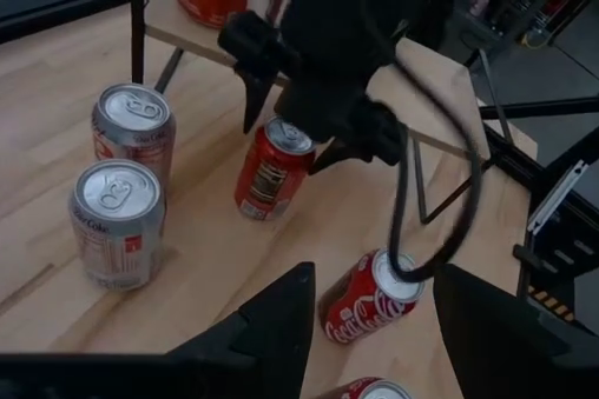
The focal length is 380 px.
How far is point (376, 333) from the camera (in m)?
0.440
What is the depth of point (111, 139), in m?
0.308
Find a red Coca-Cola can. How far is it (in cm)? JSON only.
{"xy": [369, 299], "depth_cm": 33.4}
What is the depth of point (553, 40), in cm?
384.4
